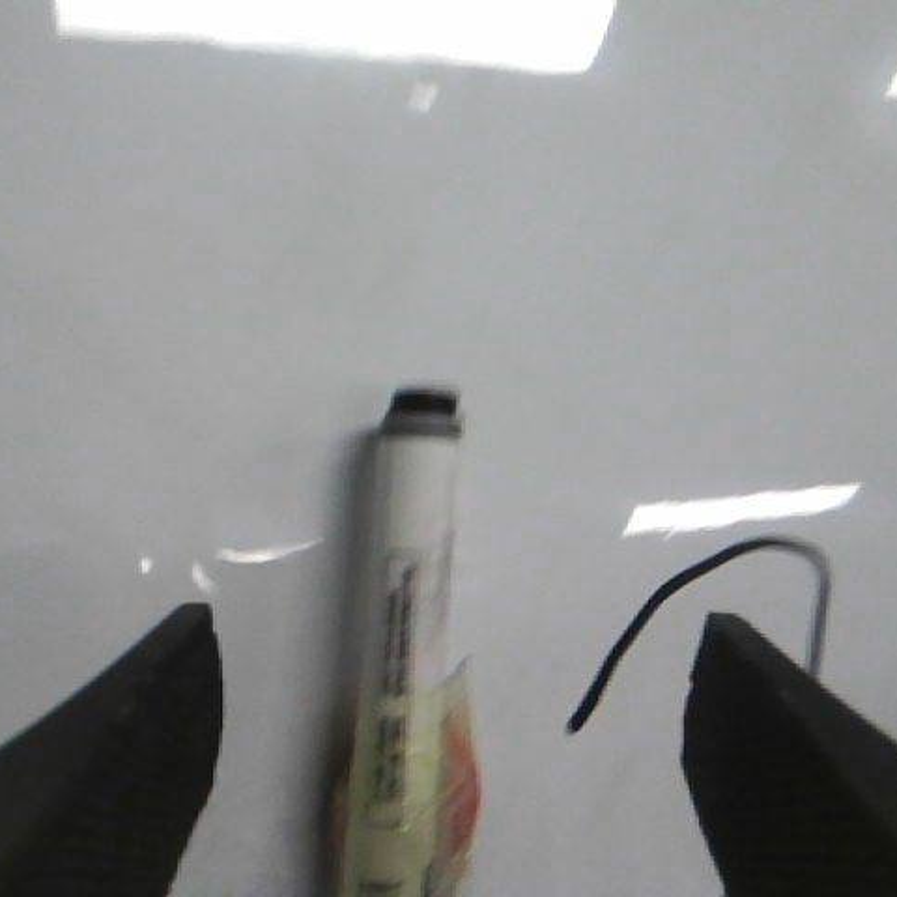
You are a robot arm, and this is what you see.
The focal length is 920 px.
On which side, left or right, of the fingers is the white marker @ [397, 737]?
Left.

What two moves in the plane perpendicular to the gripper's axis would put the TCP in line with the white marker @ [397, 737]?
0.4 inches left / 1.8 inches down.

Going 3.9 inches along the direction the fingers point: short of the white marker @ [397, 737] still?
No.

